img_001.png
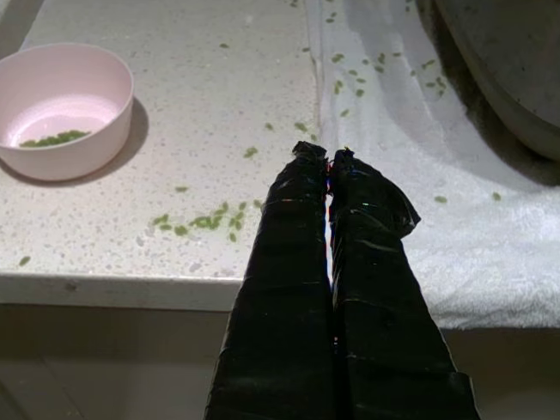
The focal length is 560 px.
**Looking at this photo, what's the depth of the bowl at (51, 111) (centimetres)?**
45.1 cm

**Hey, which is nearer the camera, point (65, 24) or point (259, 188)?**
Point (259, 188)

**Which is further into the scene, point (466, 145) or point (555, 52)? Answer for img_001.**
Point (466, 145)

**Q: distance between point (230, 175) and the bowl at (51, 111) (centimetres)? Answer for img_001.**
16.2 cm

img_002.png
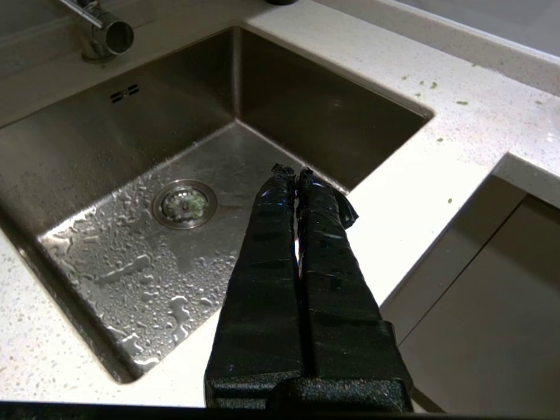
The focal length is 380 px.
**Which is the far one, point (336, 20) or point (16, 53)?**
Point (336, 20)

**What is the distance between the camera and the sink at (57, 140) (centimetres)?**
53.6 cm

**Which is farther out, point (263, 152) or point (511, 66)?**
Point (263, 152)

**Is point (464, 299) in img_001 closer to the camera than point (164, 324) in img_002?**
Yes

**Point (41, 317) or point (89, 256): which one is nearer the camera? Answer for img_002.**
Point (41, 317)

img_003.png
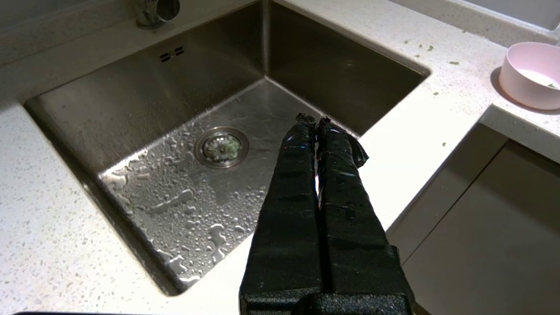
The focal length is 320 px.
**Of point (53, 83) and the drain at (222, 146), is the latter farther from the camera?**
Yes

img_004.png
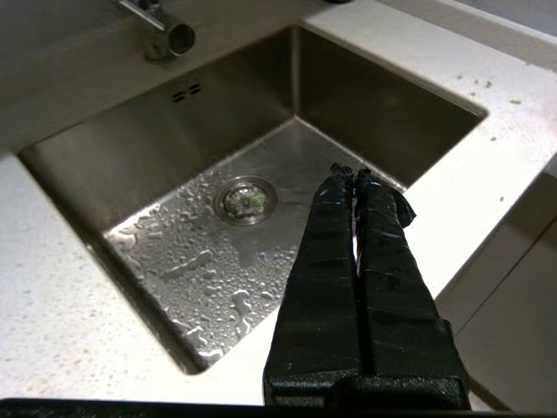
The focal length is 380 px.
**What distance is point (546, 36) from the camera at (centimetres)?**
54.2 cm

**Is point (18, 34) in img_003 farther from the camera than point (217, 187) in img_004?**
No

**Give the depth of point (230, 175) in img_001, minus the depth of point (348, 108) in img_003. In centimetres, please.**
-27.2 cm

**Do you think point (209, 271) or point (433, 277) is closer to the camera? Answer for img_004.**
Point (433, 277)

